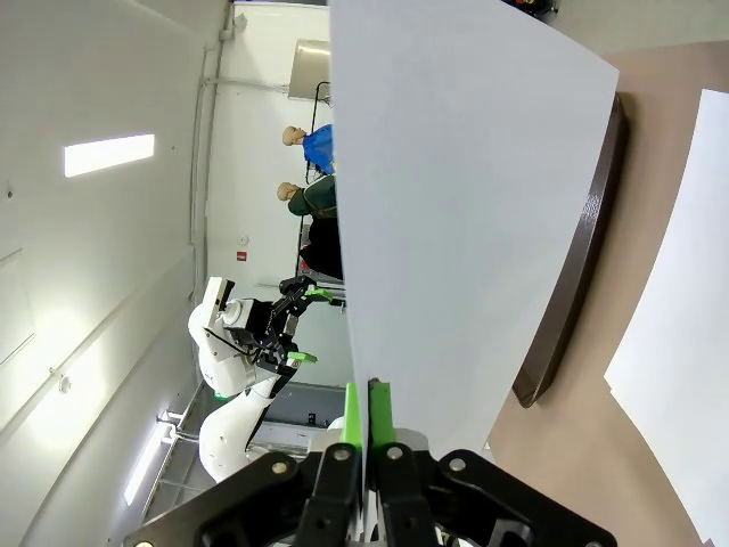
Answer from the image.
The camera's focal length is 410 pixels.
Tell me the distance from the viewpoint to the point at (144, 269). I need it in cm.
About 302.1 centimetres from the camera.
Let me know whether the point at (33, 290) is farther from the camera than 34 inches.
yes
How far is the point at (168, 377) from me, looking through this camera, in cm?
I'd estimate 369.9 centimetres.
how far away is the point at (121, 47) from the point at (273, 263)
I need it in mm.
approx 2781 millimetres
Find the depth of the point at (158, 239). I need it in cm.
Estimated at 323.0 centimetres.
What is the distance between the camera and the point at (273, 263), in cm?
The camera is 440.6 centimetres from the point at (273, 263).
